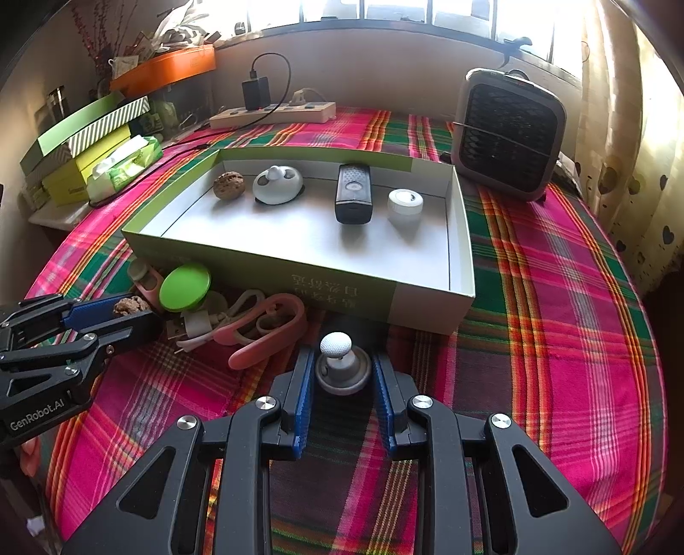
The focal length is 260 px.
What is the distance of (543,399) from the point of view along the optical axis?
105 mm

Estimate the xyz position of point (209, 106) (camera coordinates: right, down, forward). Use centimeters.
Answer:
(-34.0, -46.9, 50.1)

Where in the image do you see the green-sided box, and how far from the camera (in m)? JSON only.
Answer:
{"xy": [462, 239], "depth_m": 0.143}

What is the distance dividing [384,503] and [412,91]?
61.6cm

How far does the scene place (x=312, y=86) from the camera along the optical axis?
463 mm

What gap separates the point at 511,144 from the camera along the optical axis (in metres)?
0.19

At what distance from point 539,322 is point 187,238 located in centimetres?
27.3

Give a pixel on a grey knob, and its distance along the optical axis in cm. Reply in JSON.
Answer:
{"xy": [342, 367], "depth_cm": 10.4}

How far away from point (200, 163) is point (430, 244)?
0.23 metres

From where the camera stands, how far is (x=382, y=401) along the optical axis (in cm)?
8.3

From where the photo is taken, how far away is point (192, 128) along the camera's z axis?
0.47 m

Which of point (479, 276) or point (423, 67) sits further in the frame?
point (423, 67)

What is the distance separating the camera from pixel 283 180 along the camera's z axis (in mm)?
208

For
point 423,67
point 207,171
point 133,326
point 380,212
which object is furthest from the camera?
point 423,67

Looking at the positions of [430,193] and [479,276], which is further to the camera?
[430,193]

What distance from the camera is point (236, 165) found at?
0.25 m

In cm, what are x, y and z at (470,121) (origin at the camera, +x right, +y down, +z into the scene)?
(13.1, -16.5, 20.2)

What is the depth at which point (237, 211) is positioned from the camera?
21.0 cm

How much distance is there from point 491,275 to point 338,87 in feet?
1.73
